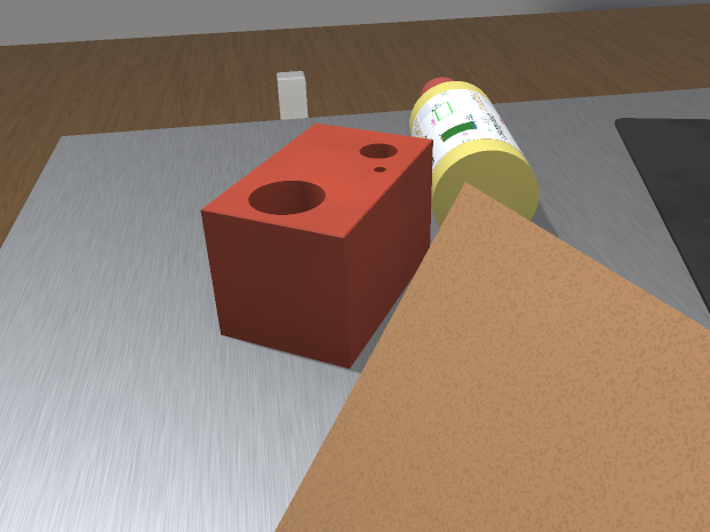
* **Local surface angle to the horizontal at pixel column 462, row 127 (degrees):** 16 deg
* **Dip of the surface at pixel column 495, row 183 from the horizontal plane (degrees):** 90 deg
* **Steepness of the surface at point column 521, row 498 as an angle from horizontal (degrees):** 57 deg
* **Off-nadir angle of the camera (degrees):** 58 deg
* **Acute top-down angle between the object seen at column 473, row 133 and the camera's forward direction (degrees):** 1 deg
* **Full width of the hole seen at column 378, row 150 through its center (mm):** 18 mm
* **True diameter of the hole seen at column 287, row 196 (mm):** 31 mm
